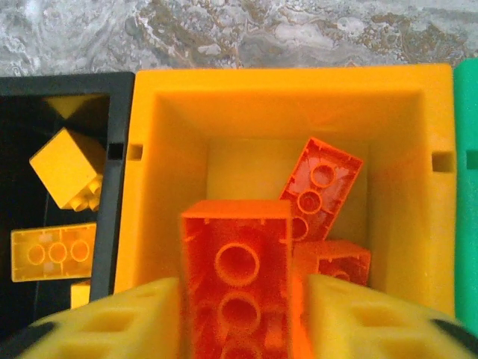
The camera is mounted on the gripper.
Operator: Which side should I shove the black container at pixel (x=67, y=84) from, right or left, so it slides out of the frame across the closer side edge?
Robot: Right
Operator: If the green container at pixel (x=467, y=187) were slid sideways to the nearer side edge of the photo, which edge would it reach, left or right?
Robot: Right
